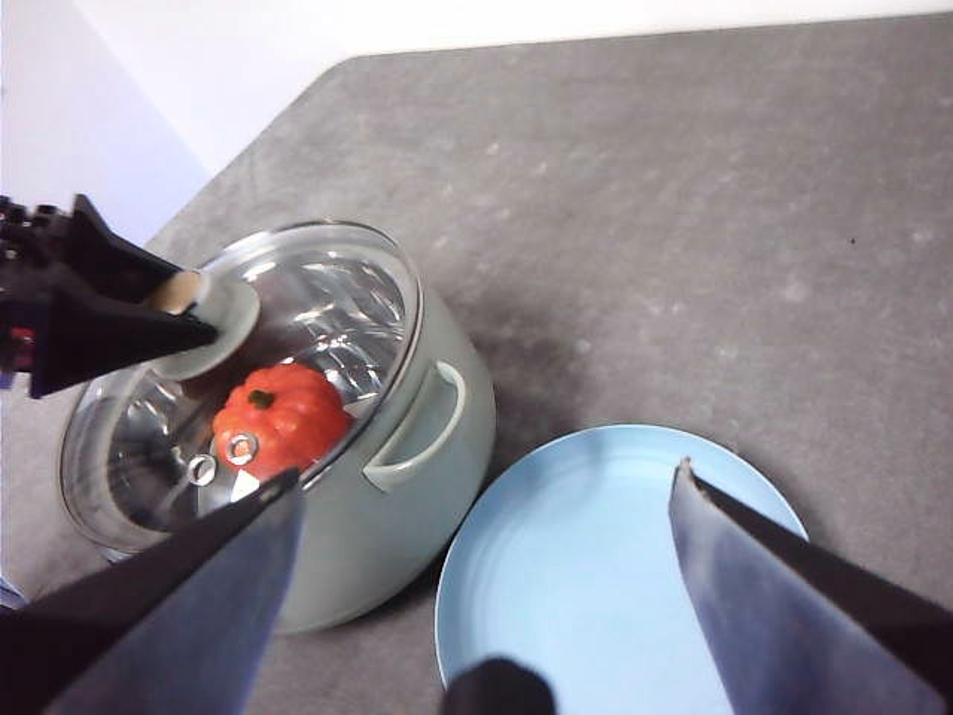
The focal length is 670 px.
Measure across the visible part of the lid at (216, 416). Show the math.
Real size ≈ 23.0 cm
Edges: (96, 540), (388, 240)
Size in pixels = √((388 - 96)² + (540 - 240)²) = 419 px
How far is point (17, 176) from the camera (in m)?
1.272
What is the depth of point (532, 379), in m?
0.491
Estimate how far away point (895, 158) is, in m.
0.493
